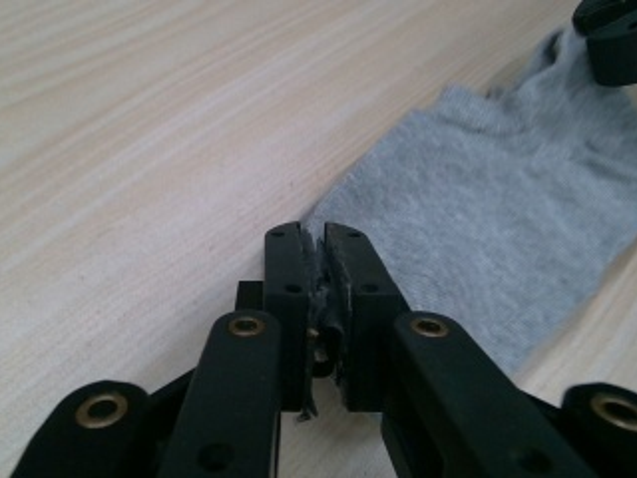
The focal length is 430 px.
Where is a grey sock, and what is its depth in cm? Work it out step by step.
Pixel: (502, 194)
Endpoints: (423, 112), (596, 285)
Size in pixels = sqrt((596 - 423)^2 + (285 - 112)^2) = 245 px
True size: about 8.6 cm
Distance = focal length * true size / size in pixels = 430 * 8.6 / 245 = 15.1 cm
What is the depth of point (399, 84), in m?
0.19
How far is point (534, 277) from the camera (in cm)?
13.9
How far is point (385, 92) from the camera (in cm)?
18.8
